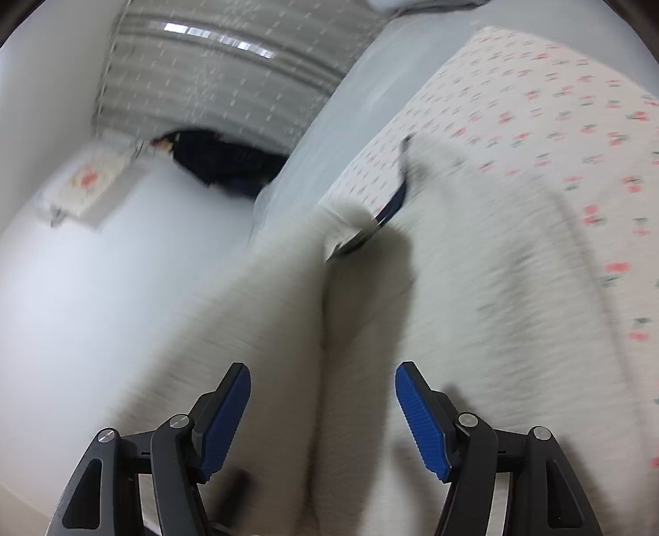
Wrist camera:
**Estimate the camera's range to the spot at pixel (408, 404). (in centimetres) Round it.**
About 10 centimetres.

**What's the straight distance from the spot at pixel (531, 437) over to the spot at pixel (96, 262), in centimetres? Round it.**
About 213 centimetres.

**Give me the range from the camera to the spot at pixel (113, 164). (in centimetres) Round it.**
About 172 centimetres.

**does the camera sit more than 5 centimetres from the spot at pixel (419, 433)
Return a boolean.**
True

